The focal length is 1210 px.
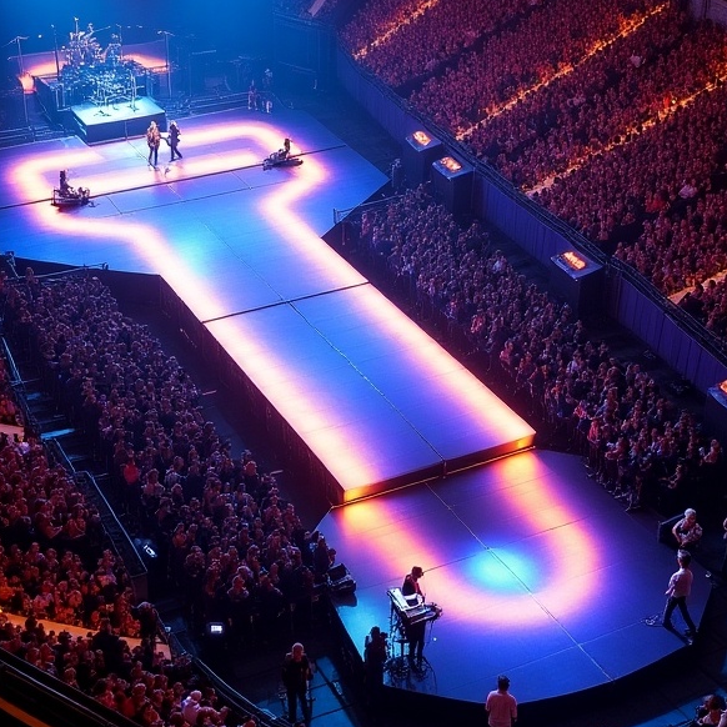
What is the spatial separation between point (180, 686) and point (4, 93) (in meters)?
26.2

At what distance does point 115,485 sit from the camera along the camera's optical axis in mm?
19384

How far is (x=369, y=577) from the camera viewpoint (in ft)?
60.5

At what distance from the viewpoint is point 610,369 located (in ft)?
69.4

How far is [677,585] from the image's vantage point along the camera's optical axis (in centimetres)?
1687

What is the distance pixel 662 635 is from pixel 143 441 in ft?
28.1

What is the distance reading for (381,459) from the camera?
20711mm

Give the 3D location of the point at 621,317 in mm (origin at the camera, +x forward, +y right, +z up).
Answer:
(24153, 5130, 911)

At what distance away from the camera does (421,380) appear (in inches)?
905

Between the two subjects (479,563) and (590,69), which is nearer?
(479,563)

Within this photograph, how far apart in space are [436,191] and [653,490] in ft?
37.8

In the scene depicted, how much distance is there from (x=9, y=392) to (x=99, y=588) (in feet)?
20.4

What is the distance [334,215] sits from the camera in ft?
95.6

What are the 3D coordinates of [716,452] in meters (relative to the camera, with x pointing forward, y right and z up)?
(19.14, 5.54, -1.40)

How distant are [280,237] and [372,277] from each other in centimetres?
298

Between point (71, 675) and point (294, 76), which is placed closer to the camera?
point (71, 675)

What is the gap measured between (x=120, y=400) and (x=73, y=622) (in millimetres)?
5771

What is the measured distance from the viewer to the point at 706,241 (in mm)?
23371

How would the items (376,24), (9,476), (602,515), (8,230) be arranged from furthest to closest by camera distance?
(376,24) > (8,230) > (602,515) > (9,476)

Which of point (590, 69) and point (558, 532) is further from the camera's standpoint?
point (590, 69)

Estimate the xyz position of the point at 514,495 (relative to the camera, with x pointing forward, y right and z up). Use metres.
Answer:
(20.34, 2.52, -2.21)

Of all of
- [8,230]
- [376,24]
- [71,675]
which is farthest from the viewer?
[376,24]

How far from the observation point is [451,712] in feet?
52.9
